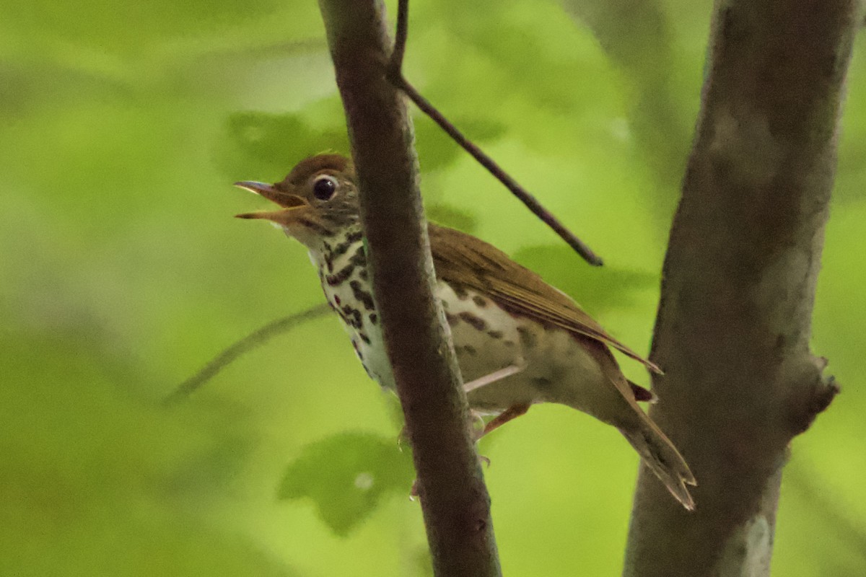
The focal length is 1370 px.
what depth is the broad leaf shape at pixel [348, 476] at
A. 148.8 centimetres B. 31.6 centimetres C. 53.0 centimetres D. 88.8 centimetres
C
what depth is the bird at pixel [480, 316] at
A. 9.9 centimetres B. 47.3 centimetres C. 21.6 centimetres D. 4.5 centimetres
B
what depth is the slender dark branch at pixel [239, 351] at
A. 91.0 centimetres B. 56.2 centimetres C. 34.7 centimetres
B
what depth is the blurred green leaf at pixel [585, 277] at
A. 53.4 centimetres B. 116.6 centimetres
A
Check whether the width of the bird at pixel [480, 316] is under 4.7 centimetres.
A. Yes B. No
B
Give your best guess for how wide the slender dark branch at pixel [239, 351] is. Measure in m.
0.006 metres
